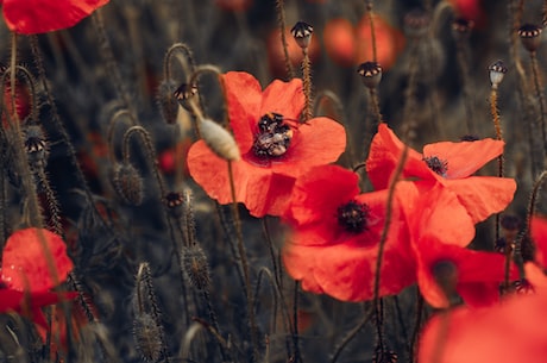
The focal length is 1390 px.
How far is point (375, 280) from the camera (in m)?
0.513
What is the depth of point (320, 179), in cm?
54.1
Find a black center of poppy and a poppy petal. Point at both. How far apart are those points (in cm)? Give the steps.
Black center of poppy: pixel (271, 136), depth ≈ 58.1 cm
Poppy petal: pixel (245, 182), depth ≈ 55.5 cm
Gap across the image ≈ 2.2 cm
Depth gap = 58.1 − 55.5 = 2.6 cm
Straight-line distance = √(gap across the image² + depth gap²) = √(2.2² + 2.6²) = 3.4 cm
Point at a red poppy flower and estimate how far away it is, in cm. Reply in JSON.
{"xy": [265, 145], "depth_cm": 58.3}
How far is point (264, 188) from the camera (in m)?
0.556
